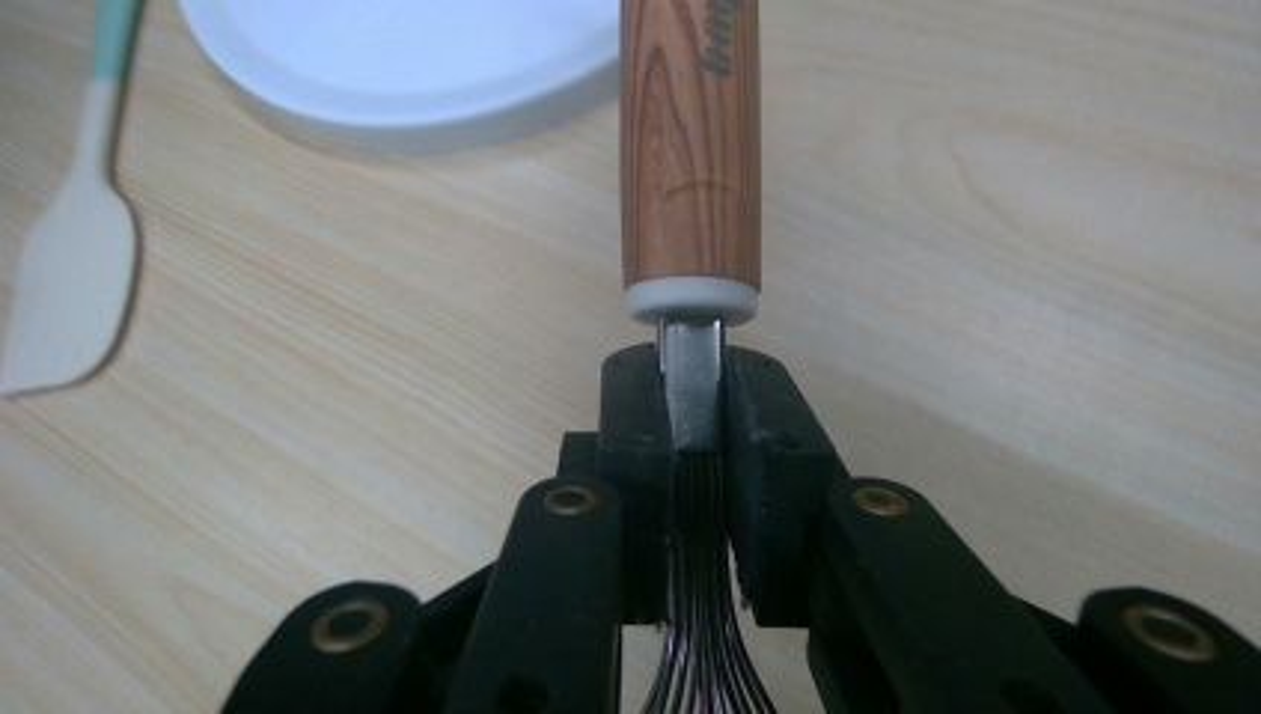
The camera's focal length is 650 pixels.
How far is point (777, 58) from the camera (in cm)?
18.0
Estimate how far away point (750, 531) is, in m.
0.077
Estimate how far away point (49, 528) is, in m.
0.178
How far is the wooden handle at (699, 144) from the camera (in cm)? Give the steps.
Physical span ≈ 1.9 cm
Edges: (623, 144), (756, 144)
Span in pixels = 756 − 623 = 133 px
Distance = focal length × physical span ÷ span in pixels = 650 × 1.9 ÷ 133 = 9.3 cm
